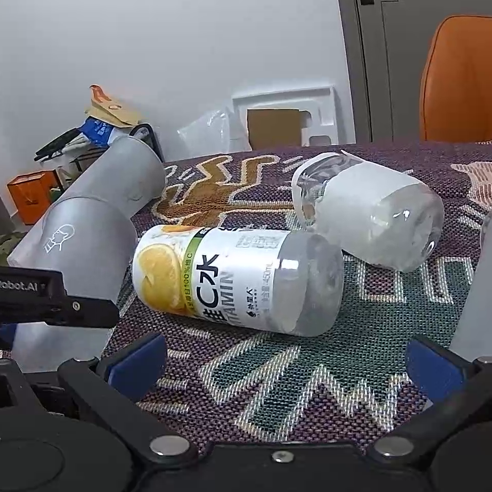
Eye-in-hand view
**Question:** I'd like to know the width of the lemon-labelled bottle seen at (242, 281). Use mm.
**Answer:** ~57 mm.

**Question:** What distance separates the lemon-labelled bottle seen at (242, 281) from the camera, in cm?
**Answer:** ~20.4 cm.

